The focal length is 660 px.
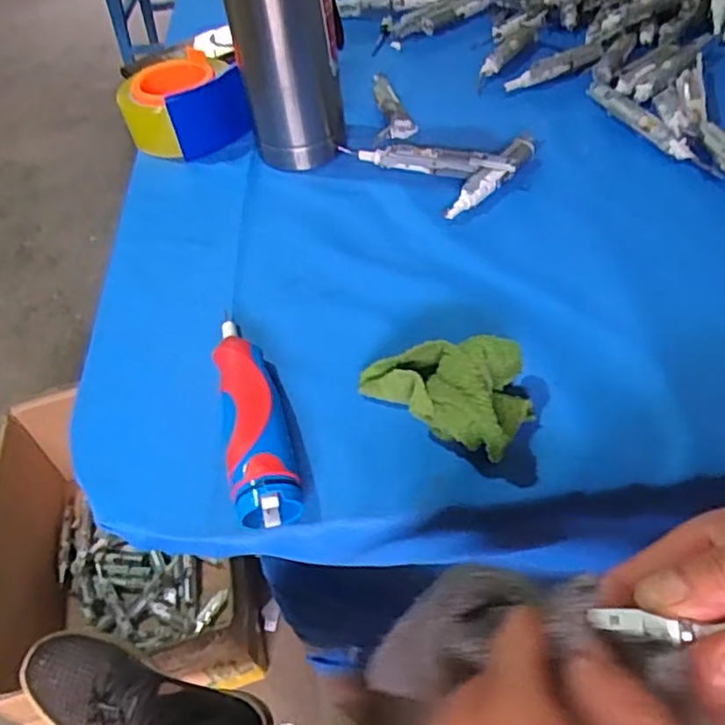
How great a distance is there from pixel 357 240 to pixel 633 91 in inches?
11.54

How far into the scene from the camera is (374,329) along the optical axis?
43.4cm

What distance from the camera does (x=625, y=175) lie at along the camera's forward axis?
0.518m

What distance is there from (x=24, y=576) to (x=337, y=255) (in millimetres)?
663

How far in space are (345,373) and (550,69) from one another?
1.265 feet

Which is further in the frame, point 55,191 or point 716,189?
point 55,191

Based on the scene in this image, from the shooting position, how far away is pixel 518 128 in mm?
569

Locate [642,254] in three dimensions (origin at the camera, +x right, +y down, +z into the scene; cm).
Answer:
(19.6, -7.5, 46.3)

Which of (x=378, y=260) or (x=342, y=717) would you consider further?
(x=342, y=717)

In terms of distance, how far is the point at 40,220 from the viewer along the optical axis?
63.14 inches

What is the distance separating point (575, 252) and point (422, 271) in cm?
11.0

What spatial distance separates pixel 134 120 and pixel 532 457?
0.449 meters

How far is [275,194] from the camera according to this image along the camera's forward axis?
1.784 ft

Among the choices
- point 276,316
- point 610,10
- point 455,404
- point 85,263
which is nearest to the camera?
point 455,404

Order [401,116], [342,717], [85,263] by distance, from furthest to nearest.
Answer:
[85,263]
[342,717]
[401,116]

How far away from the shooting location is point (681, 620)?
23.8 cm

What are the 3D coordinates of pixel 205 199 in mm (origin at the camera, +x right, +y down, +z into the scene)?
(-128, -133, 539)

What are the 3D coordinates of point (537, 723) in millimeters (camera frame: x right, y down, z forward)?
(49, 101, 185)

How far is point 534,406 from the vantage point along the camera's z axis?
381mm

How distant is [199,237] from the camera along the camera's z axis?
1.677 feet

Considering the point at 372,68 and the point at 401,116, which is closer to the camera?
the point at 401,116

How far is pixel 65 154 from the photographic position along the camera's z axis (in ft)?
5.752

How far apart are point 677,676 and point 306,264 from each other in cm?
34.7
